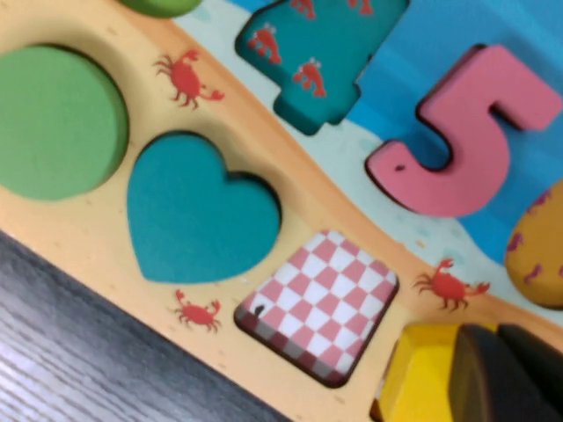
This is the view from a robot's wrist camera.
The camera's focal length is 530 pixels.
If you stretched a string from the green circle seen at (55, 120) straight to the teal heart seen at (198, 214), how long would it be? I'd say 3.7 cm.
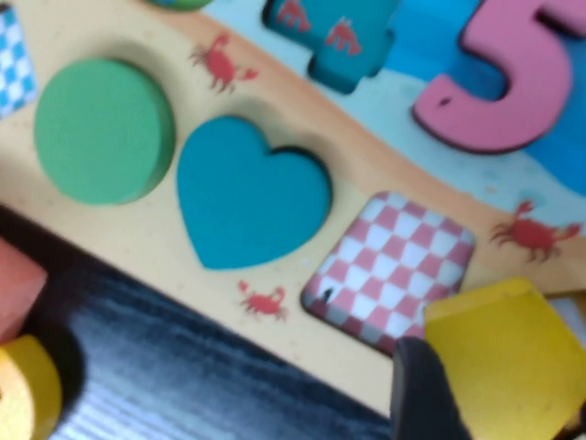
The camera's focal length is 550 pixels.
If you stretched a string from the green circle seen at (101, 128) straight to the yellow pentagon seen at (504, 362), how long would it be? I'd say 7.3 cm.
